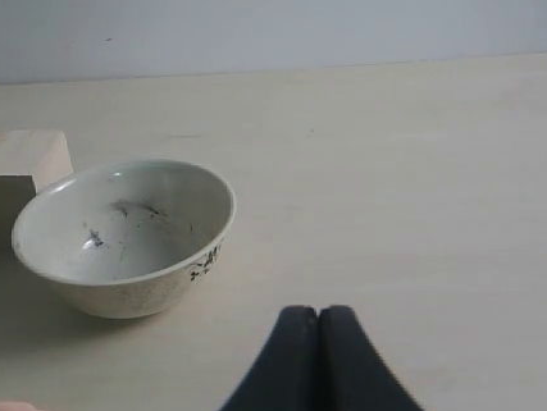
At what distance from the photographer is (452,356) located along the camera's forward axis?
0.345m

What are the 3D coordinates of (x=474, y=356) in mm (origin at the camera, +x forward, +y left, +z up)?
(344, -110, -82)

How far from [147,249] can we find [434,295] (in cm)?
18.7

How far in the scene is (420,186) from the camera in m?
0.484

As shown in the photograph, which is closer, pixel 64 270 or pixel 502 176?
pixel 64 270

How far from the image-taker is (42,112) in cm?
61.7

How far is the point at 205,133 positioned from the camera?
0.569 m

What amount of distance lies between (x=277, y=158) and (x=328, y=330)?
0.428 meters

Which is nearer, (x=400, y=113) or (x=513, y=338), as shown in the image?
(x=513, y=338)

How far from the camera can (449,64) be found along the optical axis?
2.230 feet

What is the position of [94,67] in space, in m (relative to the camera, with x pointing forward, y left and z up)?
(0.667, 0.186, 0.144)

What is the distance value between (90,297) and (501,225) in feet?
0.907

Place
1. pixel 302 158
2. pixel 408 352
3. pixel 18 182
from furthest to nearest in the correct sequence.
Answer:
pixel 302 158 → pixel 18 182 → pixel 408 352

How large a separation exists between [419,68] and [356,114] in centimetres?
13.1

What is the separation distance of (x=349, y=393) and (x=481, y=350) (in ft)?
0.941

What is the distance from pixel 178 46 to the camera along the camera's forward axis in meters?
0.658

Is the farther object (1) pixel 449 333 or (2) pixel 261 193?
(2) pixel 261 193

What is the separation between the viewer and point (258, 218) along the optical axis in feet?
1.508

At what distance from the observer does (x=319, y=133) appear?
1.837ft

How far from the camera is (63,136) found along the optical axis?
45.8cm

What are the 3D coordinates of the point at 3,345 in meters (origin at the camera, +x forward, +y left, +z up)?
(0.372, 0.151, -0.078)

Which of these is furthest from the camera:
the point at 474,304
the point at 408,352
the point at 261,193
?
the point at 261,193

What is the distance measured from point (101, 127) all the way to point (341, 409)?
54.1 centimetres
